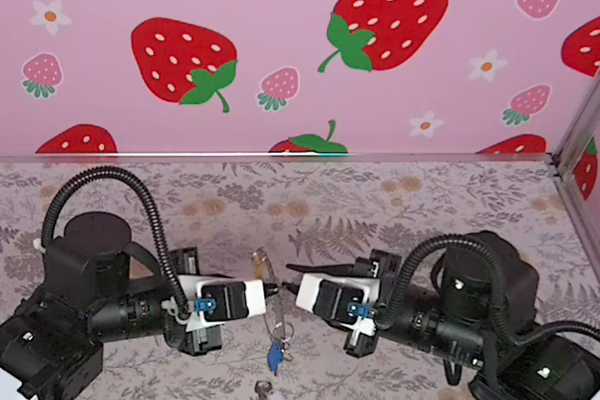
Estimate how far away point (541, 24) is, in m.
1.069
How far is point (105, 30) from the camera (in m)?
1.079
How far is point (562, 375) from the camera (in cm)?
52.9
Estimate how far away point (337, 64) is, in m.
1.128
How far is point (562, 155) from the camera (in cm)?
125.9
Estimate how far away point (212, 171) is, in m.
1.229
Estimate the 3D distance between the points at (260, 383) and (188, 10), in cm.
58.4
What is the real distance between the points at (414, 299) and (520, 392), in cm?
11.5
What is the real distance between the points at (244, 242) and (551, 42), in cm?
59.7
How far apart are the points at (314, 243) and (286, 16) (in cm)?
37.3
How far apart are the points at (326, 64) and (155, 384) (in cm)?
59.3
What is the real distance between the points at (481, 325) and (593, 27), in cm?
76.3
